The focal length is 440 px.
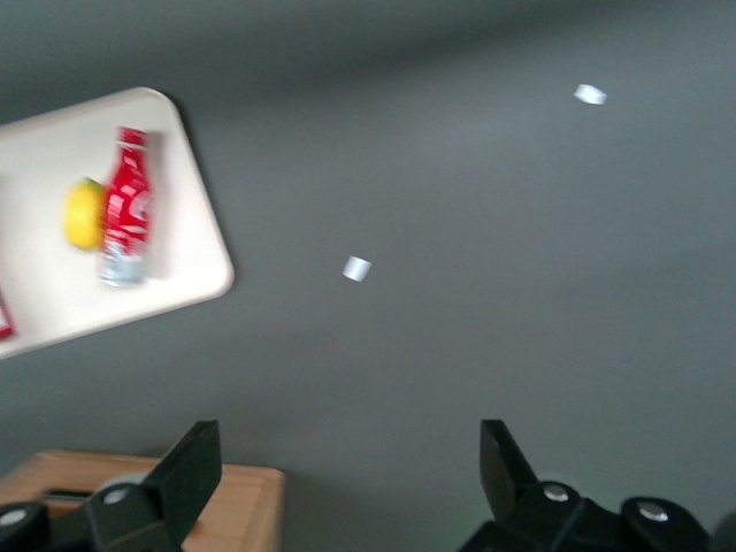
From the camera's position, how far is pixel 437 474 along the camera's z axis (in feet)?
2.109

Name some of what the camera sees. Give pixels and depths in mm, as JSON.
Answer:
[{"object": "tray", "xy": [196, 230], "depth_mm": 566}, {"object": "bottle", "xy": [127, 205], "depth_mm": 514}]

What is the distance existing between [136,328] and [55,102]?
0.293 meters

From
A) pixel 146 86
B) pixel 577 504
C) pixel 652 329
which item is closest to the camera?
pixel 577 504

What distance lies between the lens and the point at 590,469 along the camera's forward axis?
0.657m

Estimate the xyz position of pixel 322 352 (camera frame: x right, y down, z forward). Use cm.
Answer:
(-6.9, 10.3, 60.2)

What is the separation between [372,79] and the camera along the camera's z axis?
0.547m

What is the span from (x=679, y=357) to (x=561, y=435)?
0.203m

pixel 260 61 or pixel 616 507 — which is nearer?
pixel 260 61

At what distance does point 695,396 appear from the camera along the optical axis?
2.119ft

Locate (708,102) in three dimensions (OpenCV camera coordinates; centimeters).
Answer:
(44.1, -22.9, 57.7)

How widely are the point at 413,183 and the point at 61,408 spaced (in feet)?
1.835

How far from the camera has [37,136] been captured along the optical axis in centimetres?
53.8

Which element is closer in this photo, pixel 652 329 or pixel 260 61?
pixel 260 61

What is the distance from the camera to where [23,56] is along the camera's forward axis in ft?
1.713

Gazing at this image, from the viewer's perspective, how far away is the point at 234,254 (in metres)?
0.575

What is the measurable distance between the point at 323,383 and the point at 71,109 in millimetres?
467

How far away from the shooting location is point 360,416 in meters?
0.621
